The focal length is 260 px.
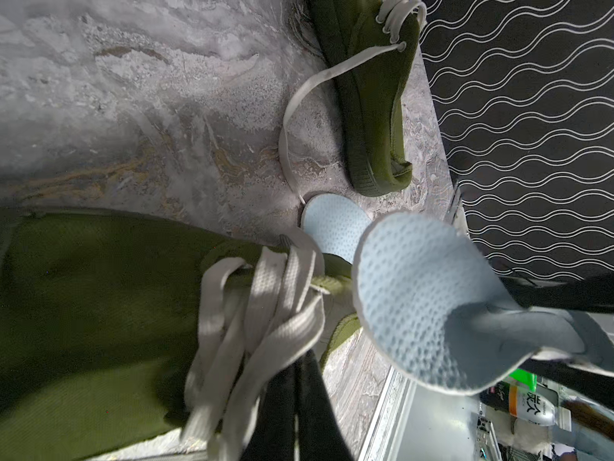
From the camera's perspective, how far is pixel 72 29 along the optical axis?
0.12m

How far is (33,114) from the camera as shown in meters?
0.11

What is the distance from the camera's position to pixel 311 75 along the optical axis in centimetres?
25.4

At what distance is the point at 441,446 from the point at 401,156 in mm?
525

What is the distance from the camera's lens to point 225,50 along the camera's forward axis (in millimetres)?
185

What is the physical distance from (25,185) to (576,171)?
0.74m

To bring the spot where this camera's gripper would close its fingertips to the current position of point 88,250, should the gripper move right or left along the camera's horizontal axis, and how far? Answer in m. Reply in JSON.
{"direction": "left", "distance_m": 0.098}

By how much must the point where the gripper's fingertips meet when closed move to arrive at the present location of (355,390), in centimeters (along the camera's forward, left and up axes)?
(21.1, -5.8, -12.6)

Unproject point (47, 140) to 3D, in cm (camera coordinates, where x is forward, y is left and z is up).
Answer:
(11.8, 12.5, 4.1)

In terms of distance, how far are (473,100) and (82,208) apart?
640 millimetres

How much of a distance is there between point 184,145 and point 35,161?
7.2cm

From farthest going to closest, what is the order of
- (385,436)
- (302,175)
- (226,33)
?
(385,436), (302,175), (226,33)

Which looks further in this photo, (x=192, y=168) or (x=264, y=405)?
(x=192, y=168)

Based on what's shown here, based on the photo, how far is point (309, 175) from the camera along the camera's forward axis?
0.25 metres

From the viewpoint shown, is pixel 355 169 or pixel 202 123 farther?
pixel 355 169

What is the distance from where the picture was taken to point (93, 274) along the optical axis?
11.4 cm

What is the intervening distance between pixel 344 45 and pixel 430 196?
1.088 ft

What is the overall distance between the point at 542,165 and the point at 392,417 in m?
0.52

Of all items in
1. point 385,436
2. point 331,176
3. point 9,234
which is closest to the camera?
point 9,234

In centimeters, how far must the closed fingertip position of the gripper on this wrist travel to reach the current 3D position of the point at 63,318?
10.0

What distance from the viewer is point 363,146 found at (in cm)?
26.5

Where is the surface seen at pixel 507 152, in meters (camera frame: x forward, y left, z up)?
(0.539, -0.412, 0.152)

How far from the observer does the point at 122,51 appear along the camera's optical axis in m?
0.14

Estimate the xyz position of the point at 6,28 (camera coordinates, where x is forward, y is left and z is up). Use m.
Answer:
(0.107, 0.135, 0.085)

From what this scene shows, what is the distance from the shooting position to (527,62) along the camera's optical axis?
0.45 metres

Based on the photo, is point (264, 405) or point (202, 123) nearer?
point (264, 405)

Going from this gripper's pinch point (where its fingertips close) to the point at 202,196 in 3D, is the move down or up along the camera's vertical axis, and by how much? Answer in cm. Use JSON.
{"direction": "up", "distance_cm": 6.8}
